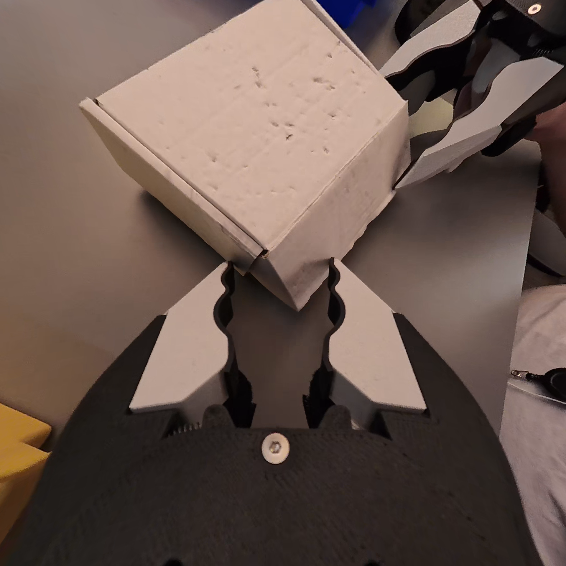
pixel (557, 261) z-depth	398 mm
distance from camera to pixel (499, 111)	146 mm
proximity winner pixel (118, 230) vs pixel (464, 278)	pixel (118, 230)
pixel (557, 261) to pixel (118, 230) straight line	617 mm
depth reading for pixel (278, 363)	157 mm
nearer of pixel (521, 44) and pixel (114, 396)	pixel (114, 396)
